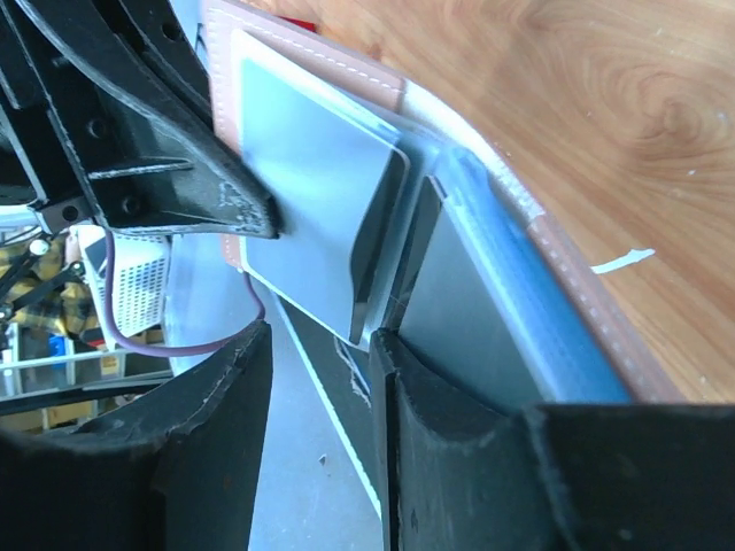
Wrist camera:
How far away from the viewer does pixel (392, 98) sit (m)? Approx. 0.111 metres.
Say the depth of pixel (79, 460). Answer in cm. Approx. 4.3 centimetres.
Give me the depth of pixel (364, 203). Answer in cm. Approx. 12.5 centimetres.
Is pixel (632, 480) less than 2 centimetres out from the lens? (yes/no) No.
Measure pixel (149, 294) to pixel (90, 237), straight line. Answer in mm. Approx. 241 millimetres.
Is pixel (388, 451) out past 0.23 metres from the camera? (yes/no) No.
